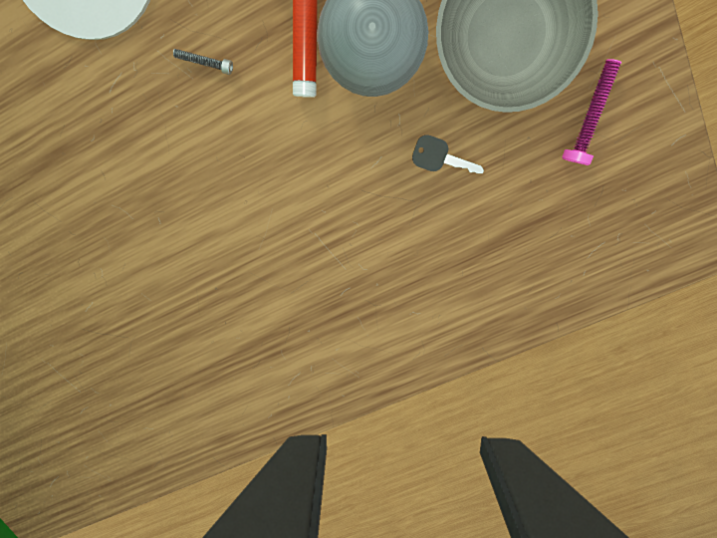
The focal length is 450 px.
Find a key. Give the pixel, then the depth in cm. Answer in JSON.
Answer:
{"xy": [438, 155], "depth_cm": 32.0}

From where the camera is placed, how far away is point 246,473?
55.53 inches

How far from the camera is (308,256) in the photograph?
35.0cm

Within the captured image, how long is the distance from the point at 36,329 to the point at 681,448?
162.4cm

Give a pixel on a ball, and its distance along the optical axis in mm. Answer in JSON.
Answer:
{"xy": [372, 43], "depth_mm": 243}

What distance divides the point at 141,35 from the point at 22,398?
32.7 cm

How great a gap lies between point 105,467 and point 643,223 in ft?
1.67

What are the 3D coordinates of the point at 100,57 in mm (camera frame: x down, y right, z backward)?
(-147, -179, -311)

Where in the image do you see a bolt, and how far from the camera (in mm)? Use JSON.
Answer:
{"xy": [594, 114], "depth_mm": 300}

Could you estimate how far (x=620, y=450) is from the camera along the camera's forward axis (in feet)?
4.38

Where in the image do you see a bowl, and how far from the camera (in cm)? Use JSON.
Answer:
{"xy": [514, 48], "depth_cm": 29.7}

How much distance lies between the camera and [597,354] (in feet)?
4.08

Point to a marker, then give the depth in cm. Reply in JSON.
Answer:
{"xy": [305, 48], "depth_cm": 29.1}

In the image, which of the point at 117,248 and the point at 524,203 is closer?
the point at 524,203

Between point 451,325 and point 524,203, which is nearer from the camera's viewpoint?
point 524,203

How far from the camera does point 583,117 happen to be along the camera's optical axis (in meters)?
0.31

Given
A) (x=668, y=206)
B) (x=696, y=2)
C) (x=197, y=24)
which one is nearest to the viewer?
(x=197, y=24)

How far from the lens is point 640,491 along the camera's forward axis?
1379 mm

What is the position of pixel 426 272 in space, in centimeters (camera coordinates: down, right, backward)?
(0.3, 5.3, -35.1)

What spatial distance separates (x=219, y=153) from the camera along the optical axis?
32.9 cm

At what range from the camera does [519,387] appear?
128.3 cm

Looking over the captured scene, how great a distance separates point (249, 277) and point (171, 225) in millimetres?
71
